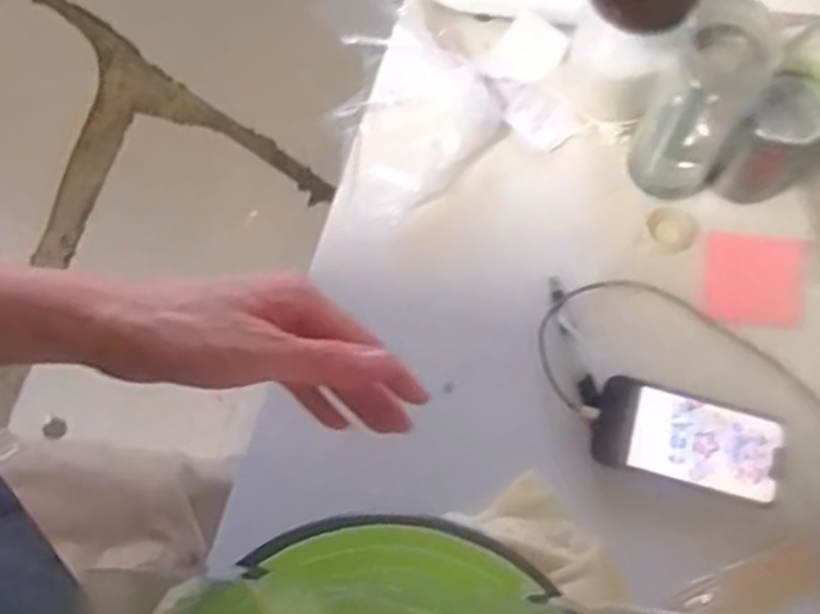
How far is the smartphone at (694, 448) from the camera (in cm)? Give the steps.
Opposite edges: (580, 391), (784, 443)
Actual size across the view ≈ 16.5 cm
Size in the image = √((784 − 580)² + (443 − 391)²) = 211 px
Focal length ≈ 780 px
Depth = focal length × actual size ÷ size in the image = 780 × 16.5 ÷ 211 = 61.0 cm
